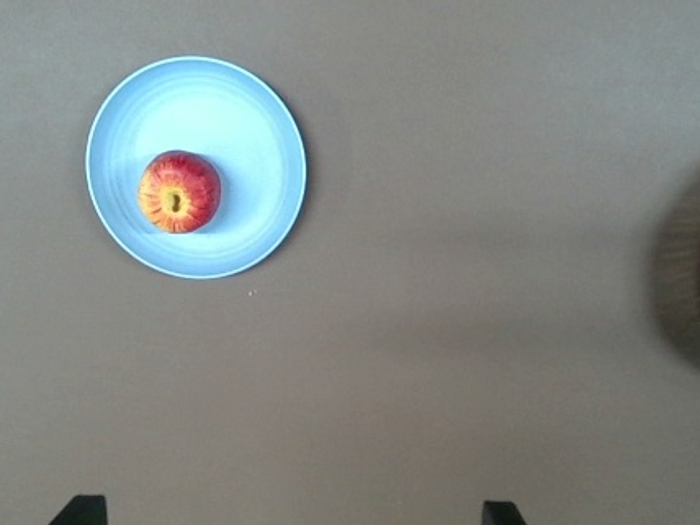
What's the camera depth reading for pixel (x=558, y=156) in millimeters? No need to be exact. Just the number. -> 617
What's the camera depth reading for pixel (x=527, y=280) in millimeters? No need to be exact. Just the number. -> 637
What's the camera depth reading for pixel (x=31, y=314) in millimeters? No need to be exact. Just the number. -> 614
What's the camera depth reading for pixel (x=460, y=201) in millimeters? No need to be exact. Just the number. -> 620
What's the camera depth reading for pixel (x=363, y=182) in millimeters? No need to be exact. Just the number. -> 611
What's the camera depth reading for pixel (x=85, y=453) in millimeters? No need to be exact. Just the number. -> 644
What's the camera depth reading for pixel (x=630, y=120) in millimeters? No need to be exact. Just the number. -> 615
